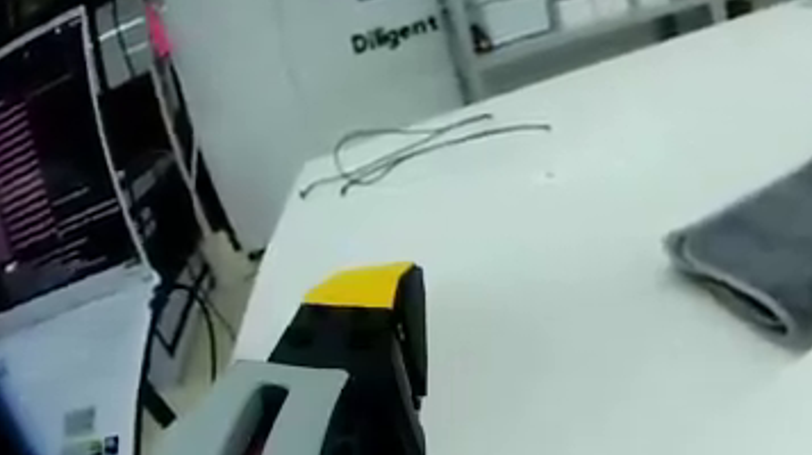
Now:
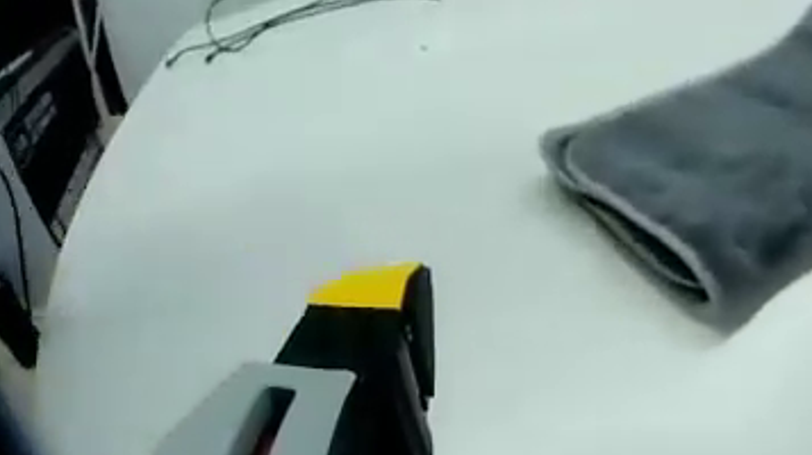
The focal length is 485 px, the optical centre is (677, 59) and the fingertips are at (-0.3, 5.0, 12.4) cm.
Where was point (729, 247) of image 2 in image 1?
[800, 294]
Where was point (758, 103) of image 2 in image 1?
out of view
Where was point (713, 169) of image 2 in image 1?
[791, 243]
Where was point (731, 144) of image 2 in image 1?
[803, 223]
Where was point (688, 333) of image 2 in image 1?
[774, 358]
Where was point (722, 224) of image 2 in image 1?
[795, 280]
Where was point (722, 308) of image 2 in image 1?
[797, 335]
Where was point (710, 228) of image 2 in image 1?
[789, 283]
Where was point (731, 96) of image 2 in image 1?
[802, 188]
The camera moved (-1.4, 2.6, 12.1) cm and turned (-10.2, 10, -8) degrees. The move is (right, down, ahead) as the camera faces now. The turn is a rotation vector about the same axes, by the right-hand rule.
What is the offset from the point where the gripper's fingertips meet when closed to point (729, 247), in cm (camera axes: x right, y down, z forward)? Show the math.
Match in image 1: (800, 294)
Lens distortion: too large to triangulate
Estimated depth ≈ 20.7 cm
Right of the camera ≈ 2.4 cm
Down from the camera ≈ 8.5 cm
From the fingertips = (right, down, depth) - fingertips = (2.4, 8.5, 20.7) - (-0.3, 5.0, 12.4) = (2.7, 3.5, 8.3) cm
Would closing now pinch that exact spot? no
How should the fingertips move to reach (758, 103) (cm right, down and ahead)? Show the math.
Match in image 1: out of view, so can't triangulate
Estimated depth ≈ 34.6 cm
Right of the camera = (x - centre x) * depth / focal length = (758 - 677) * 34.6 / 485 = 5.8 cm
Down from the camera = (y - centre y) * depth / focal length = (103 - 59) * 34.6 / 485 = 3.1 cm
From the fingertips = (right, down, depth) - fingertips = (5.8, 3.1, 34.6) - (-0.3, 5.0, 12.4) = (6.1, -1.9, 22.2) cm
Would closing now pinch that exact spot? no
